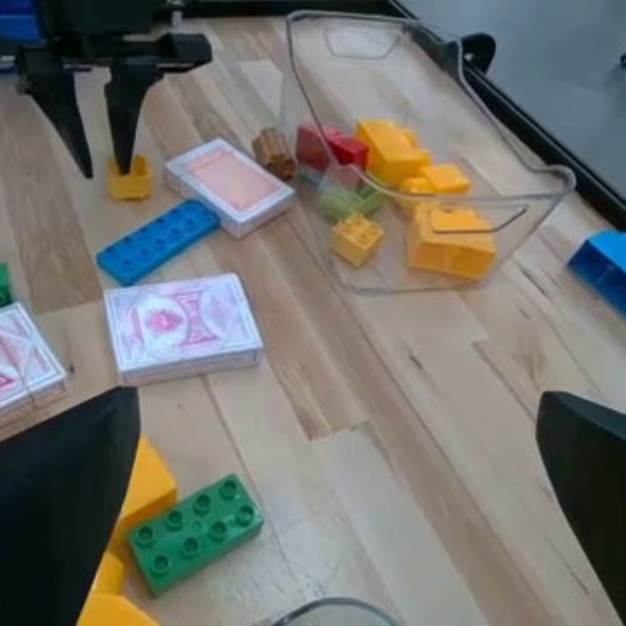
The small yellow brick at (131, 174), left or right of the fingertips, and how much, in cm? Answer: 13.9 to the left
